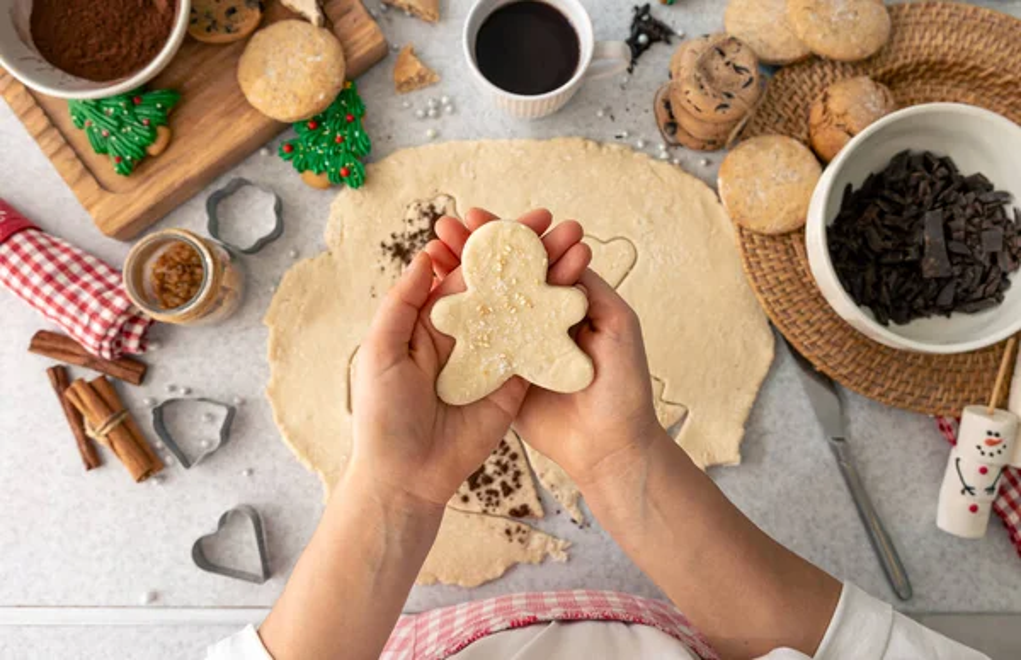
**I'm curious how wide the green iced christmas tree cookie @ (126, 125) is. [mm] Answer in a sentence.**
I'd put it at 58 millimetres.

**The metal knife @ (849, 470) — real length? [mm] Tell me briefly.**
Somewhere around 187 millimetres.

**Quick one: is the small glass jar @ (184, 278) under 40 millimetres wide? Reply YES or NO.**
NO

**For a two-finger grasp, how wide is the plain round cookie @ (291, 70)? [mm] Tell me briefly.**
Roughly 68 millimetres.

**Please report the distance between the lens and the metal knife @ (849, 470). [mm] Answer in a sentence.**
Its depth is about 660 millimetres.

